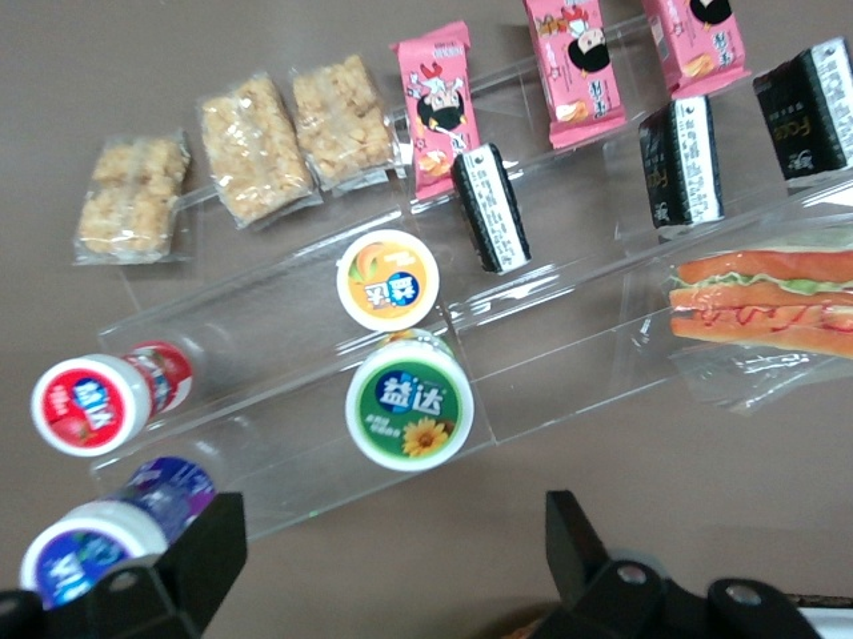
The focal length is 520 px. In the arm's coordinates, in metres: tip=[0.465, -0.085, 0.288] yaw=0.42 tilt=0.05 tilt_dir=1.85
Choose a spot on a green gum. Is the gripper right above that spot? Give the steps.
Green gum: pixel (409, 401)
Where the gripper would land: (409, 432)
Error right in the image ~ 0.001 m
Error up in the image ~ 0.014 m
Image right, in the arm's axes = (cos(yaw), sin(yaw)) = (cos(0.42), sin(0.42)) = (0.913, 0.408)
Image up, in the arm's axes = (-sin(yaw), cos(yaw)) = (-0.408, 0.913)
Move = error right * image right + error up * image up = 0.001 * (0.913, 0.408) + 0.014 * (-0.408, 0.913) = (-0.005, 0.013) m
New position = tip + move = (0.465, -0.085) + (-0.005, 0.013) = (0.460, -0.072) m
Distance to move = sqrt((-0.005)**2 + 0.013**2) = 0.014 m
Lined up (within 0.02 m)? 0.014 < 0.02, so yes
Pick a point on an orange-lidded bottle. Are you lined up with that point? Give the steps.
Orange-lidded bottle: pixel (388, 280)
Where the gripper would land: (409, 432)
Error right in the image ~ -0.013 m
Error up in the image ~ 0.065 m
Image right, in the arm's axes = (cos(yaw), sin(yaw)) = (cos(0.42), sin(0.42)) = (0.913, 0.408)
Image up, in the arm's axes = (-sin(yaw), cos(yaw)) = (-0.408, 0.913)
Move = error right * image right + error up * image up = -0.013 * (0.913, 0.408) + 0.065 * (-0.408, 0.913) = (-0.038, 0.054) m
New position = tip + move = (0.465, -0.085) + (-0.038, 0.054) = (0.427, -0.031) m
Distance to move = sqrt((-0.038)**2 + 0.054**2) = 0.066 m
Lined up (within 0.02 m)? 0.066 >= 0.02, so no
